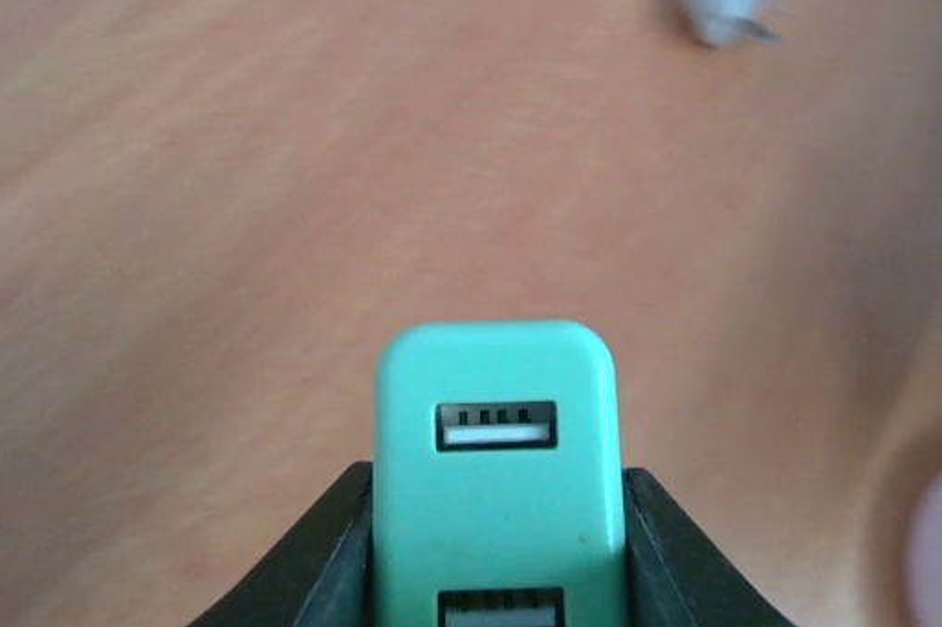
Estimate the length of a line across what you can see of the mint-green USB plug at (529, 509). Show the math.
True size ≈ 2.5 cm
Edge pixels: (374, 511), (621, 508)
Apparent size = √((621 - 374)² + (511 - 508)²) = 247 px
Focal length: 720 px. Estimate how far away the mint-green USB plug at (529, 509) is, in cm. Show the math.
Depth = focal length · true size / apparent size = 720 · 2.5 / 247 = 7.3 cm
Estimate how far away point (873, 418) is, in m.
0.257
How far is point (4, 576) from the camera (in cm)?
19.0
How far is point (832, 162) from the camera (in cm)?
30.2
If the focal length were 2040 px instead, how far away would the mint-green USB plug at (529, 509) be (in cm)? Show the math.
Depth = focal length · true size / apparent size = 2040 · 2.5 / 247 = 20.6 cm
